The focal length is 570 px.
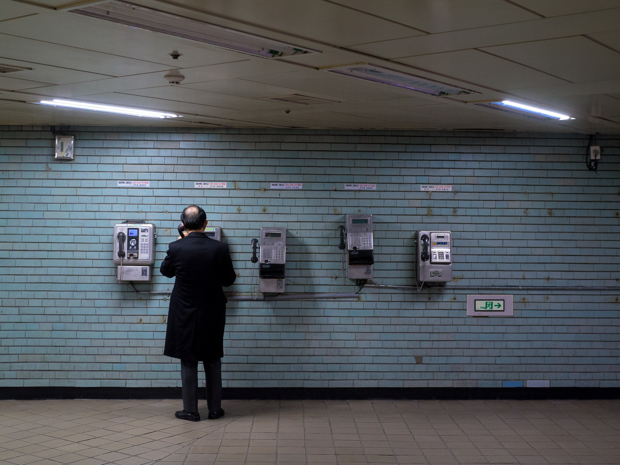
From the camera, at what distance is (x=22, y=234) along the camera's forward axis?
267 inches

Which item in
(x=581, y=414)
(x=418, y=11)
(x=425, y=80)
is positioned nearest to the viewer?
(x=418, y=11)

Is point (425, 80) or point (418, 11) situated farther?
point (425, 80)

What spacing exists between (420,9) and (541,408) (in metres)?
5.26

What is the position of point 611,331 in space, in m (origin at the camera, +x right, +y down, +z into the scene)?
(3.74, 1.23, 7.10)

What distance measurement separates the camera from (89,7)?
3.03m

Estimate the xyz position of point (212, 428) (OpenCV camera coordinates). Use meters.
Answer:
(-0.97, 1.95, 5.67)

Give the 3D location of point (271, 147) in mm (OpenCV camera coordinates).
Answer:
(-464, -1037, 6957)

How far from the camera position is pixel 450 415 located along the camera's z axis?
630 cm

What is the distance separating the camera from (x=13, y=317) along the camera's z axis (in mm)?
6738

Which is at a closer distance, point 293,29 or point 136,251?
point 293,29

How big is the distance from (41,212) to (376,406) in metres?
4.56

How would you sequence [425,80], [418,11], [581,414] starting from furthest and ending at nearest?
[581,414]
[425,80]
[418,11]

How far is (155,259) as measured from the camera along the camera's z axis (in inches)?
270

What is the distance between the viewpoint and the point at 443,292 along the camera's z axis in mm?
7000

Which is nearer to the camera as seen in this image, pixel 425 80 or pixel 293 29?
pixel 293 29

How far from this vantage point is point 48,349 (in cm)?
673

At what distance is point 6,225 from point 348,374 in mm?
4444

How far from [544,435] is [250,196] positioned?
4.10 m

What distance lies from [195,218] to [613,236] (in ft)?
16.8

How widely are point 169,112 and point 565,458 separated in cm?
504

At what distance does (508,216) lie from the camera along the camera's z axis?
7.07 metres

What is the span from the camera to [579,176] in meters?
7.14
